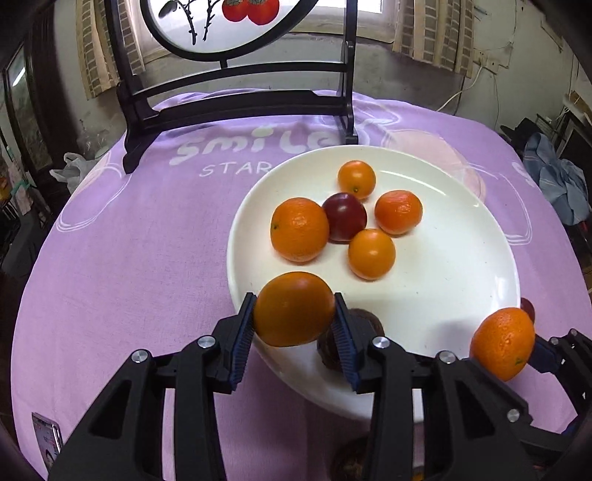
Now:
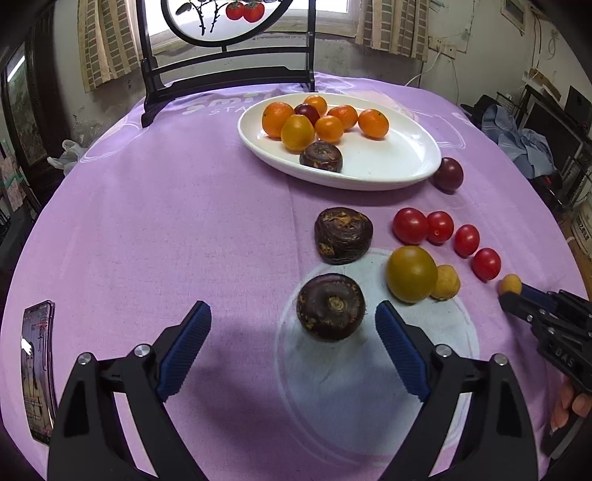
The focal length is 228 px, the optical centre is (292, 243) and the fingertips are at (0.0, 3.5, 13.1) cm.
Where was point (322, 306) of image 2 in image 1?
out of view
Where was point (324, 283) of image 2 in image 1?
out of view
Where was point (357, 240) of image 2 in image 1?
out of view
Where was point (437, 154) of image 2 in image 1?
[516, 293]
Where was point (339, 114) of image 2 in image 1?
[398, 214]
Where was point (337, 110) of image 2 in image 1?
[394, 204]
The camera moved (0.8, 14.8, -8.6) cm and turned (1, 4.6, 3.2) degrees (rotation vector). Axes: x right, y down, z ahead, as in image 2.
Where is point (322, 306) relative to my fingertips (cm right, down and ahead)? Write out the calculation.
In image 1: out of view, so can't triangulate
Depth by eye ≈ 13.0 cm
Right of the camera = (x - centre x) × depth / focal length = (322 - 292) × 13.0 / 228 = 1.7 cm
Down from the camera = (y - centre y) × depth / focal length = (306 - 243) × 13.0 / 228 = 3.6 cm
From the fingertips = (right, down, depth) - fingertips = (1.7, 3.6, 13.0) - (0.0, 3.5, 13.1) = (1.7, 0.1, -0.1) cm
Between the fingers? yes
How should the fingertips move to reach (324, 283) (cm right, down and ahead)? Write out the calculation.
In image 1: out of view, so can't triangulate
Depth by eye ≈ 13.7 cm
Right of the camera = (x - centre x) × depth / focal length = (324 - 292) × 13.7 / 228 = 1.9 cm
Down from the camera = (y - centre y) × depth / focal length = (283 - 243) × 13.7 / 228 = 2.4 cm
From the fingertips = (right, down, depth) - fingertips = (1.9, 2.4, 13.7) - (0.0, 3.5, 13.1) = (1.9, -1.1, 0.6) cm
Between the fingers? maybe
